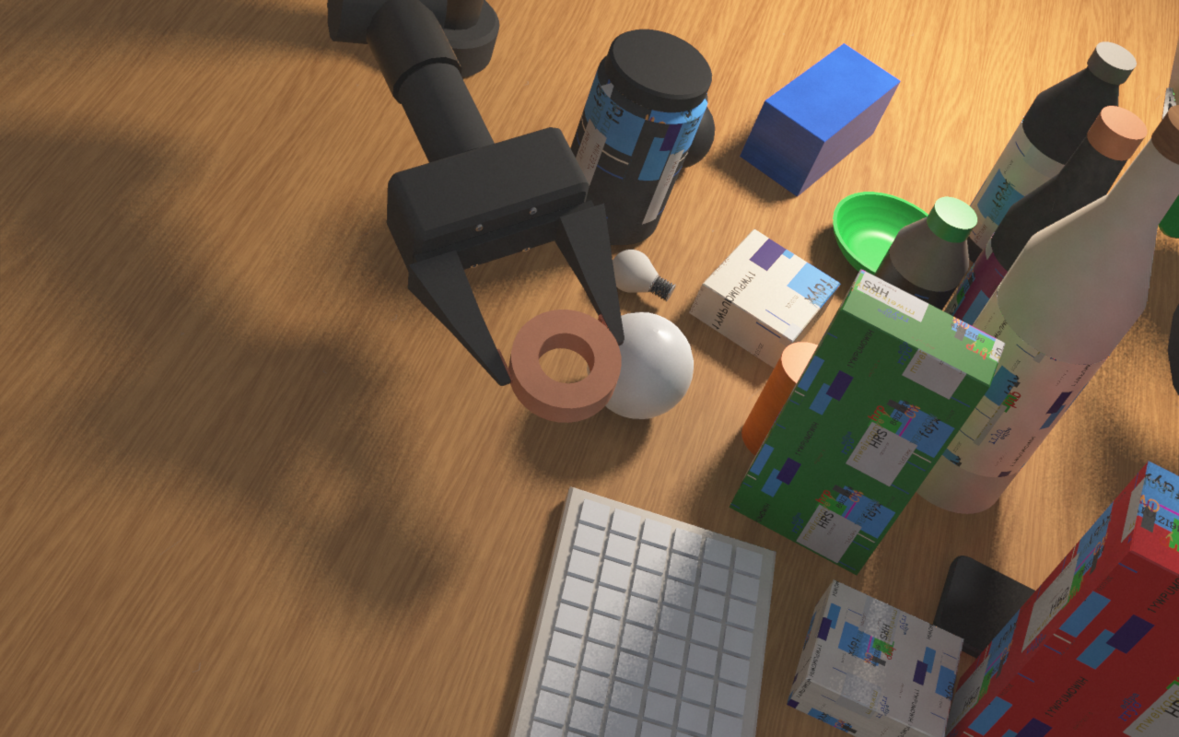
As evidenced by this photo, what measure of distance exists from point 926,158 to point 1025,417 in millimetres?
378

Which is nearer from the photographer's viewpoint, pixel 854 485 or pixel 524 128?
pixel 854 485

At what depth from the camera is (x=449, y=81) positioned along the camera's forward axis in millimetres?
936

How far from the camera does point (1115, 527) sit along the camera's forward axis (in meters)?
0.758

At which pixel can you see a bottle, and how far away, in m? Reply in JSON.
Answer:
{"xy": [1059, 324], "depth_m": 0.878}

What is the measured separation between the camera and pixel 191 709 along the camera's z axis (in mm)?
773

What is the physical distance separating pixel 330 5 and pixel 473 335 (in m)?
0.262

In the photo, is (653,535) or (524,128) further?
(524,128)

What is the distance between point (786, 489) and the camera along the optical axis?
92.3 centimetres

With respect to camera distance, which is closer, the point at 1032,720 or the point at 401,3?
the point at 1032,720

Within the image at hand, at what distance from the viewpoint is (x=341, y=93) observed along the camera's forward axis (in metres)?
1.112

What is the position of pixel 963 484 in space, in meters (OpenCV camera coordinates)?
(0.237, 0.073, 0.982)

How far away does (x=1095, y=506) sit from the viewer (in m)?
1.042

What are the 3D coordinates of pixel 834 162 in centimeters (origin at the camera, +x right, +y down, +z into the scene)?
(19.2, -16.1, 120.6)

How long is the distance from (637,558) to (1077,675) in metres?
0.248

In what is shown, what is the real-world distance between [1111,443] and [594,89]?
1.443 feet

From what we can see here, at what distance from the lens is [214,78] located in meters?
1.086

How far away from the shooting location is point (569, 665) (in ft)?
2.731
